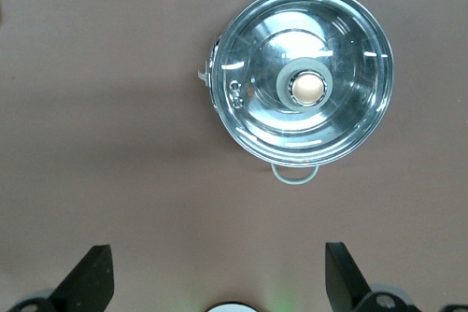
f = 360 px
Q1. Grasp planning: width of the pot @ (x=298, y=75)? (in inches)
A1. 9.6 inches

